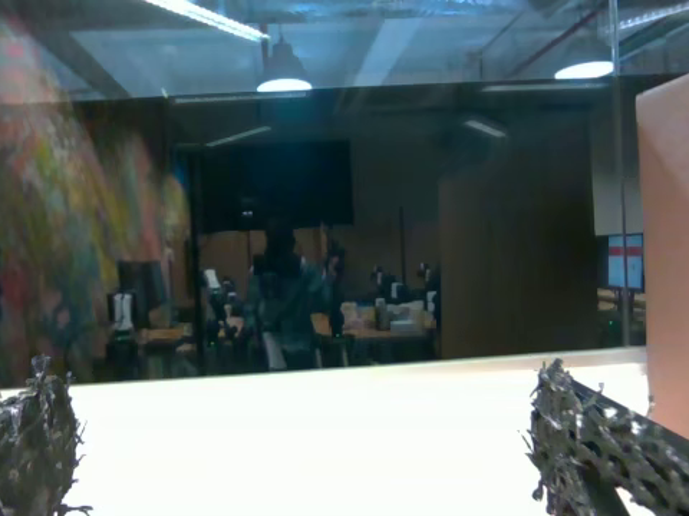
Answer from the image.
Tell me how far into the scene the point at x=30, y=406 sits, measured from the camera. It's 8.0cm away.
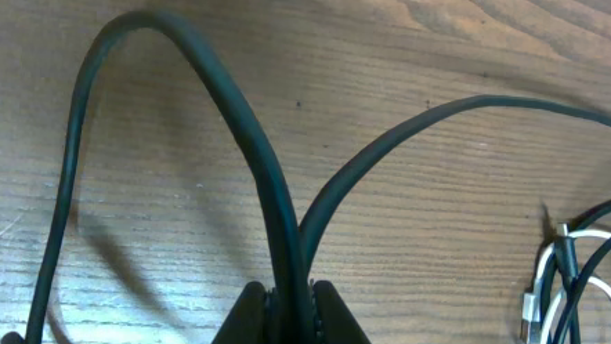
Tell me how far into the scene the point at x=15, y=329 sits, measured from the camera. It's 16.3cm away.
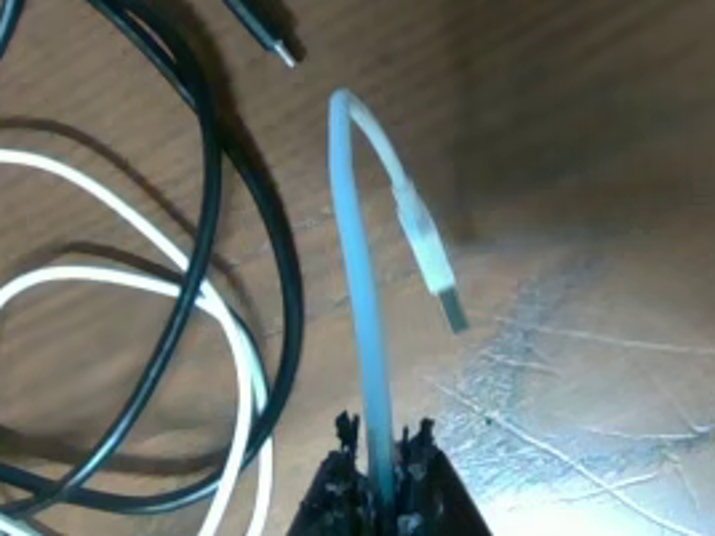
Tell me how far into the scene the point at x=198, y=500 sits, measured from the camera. It's 22.2cm away.
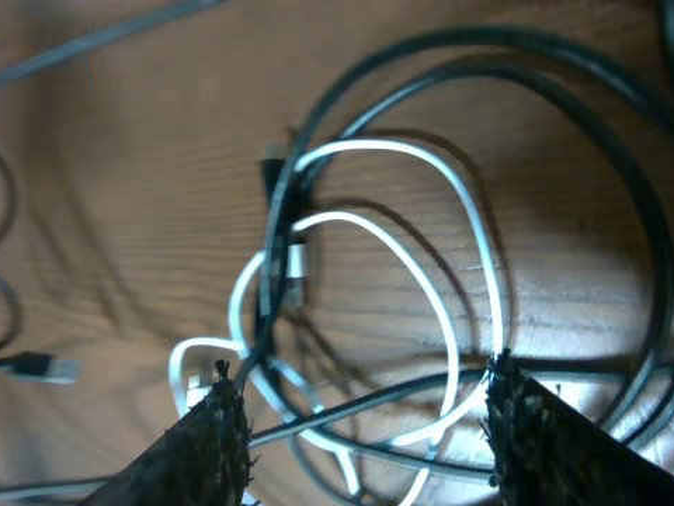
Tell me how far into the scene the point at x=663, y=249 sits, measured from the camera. It's 11.9cm away.
